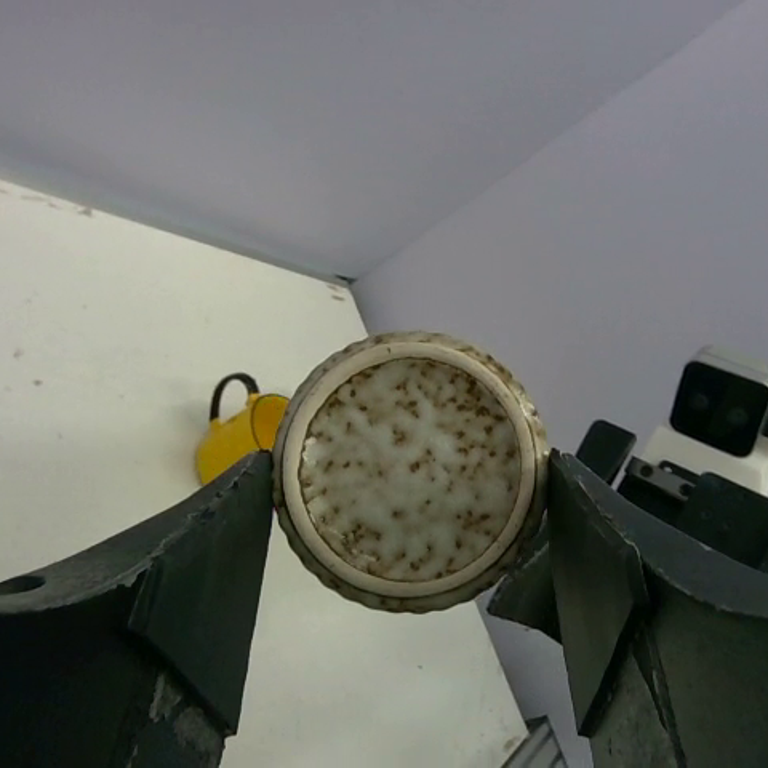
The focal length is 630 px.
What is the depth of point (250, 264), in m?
0.817
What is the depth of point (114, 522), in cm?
49.1
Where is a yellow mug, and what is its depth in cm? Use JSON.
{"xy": [248, 432], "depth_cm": 54.9}
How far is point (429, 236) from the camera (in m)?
1.015
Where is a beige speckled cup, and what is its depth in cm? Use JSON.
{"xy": [408, 455], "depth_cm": 14.5}
